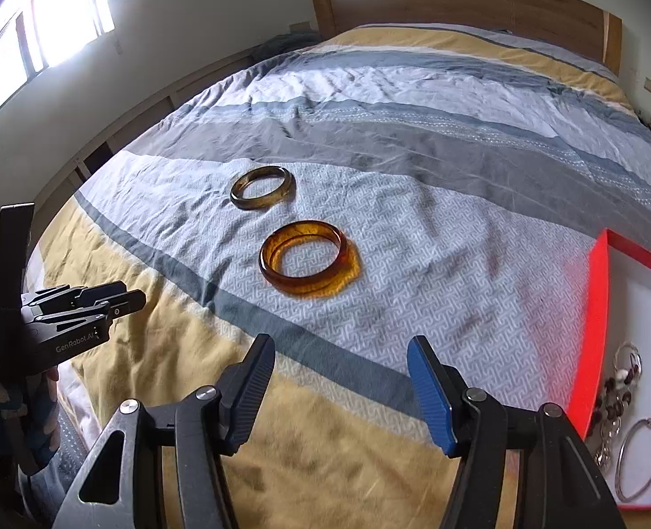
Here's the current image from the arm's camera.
How much farther from the viewer is the point at column 343, row 50 than the point at column 241, row 196? No need to be exact. Reply in plain English.
Answer: 65 cm behind.
What's the depth of the point at column 517, row 196 in this frame? No need to be exact. Reply in plain English.
Answer: Approximately 23 cm.
Which is the closer of the two, the point at column 417, row 328 or the point at column 372, row 258? Reply in plain English.
Answer: The nearer one is the point at column 417, row 328.
The point at column 317, row 117: less than 100 cm from camera?
Answer: yes
